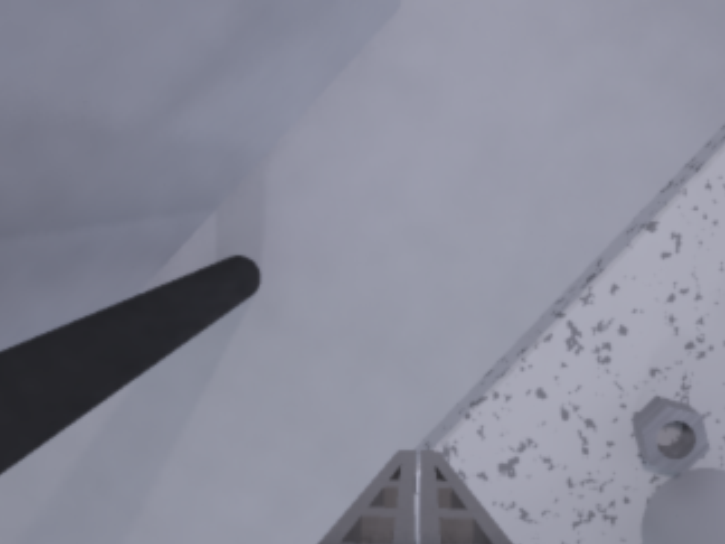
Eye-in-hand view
The nut near (679, 448) — depth, in millimeters? A rough figure will do. Answer in a sentence.
Measured from the camera, the nut near (679, 448) is 338 millimeters away.
how far apart point (198, 316) and the nut near (679, 448)
Answer in millimeters. A rough figure will do. Answer in a sentence.
The actual distance between point (198, 316) and the nut near (679, 448) is close to 722 millimeters.
which is deeper point (155, 146) or point (162, 520)
Answer in a sentence.
Comparing how far point (155, 146) and point (162, 520) are from the camera, the farther is point (162, 520).
Kindly provide the distance between point (155, 146) and point (162, 520). Answer in millimeters. A rough figure will do. Answer in a sentence.
The distance from point (155, 146) to point (162, 520) is 919 millimeters.
Does the camera see point (36, 1) at a greater distance than point (658, 117)? True or false?
False
From this vantage point, how far off is point (721, 509), in millimeters? A rough figure will do. Answer in a sentence.
The z-distance from the camera to point (721, 509) is 307 millimeters.
Estimate the camera's range to point (198, 316). Answer in millimeters. A rough figure will do. Answer in a sentence.
The camera sees point (198, 316) at a depth of 942 millimeters.
i need the depth for point (524, 115)
Answer in millimeters. A rough figure will do. Answer in a sentence.
The camera sees point (524, 115) at a depth of 1231 millimeters.
